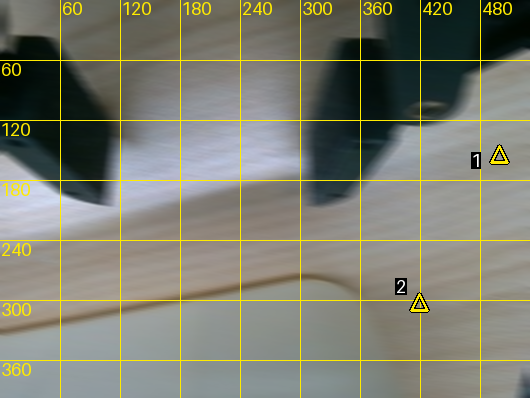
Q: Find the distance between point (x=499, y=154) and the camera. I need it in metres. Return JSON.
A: {"estimate_m": 0.115}
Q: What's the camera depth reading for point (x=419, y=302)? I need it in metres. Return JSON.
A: {"estimate_m": 0.145}
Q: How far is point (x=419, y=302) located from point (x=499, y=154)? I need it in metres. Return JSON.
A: {"estimate_m": 0.063}
